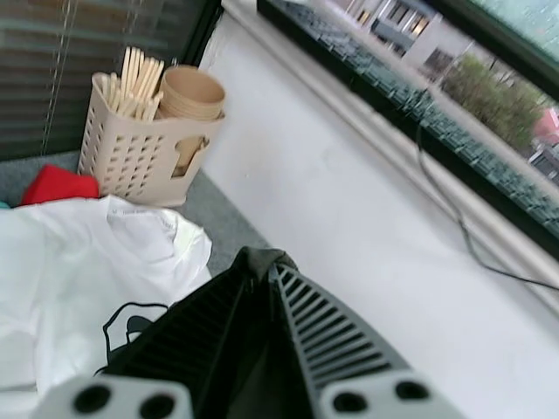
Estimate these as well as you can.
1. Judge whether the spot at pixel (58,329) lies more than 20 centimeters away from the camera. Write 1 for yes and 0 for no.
1
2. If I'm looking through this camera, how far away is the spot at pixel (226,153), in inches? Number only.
27.9
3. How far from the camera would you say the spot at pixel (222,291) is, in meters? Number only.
0.114
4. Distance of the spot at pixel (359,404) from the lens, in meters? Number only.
0.073
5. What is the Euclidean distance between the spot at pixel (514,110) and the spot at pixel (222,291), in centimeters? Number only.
57.6
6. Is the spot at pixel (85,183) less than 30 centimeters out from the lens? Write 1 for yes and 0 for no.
0
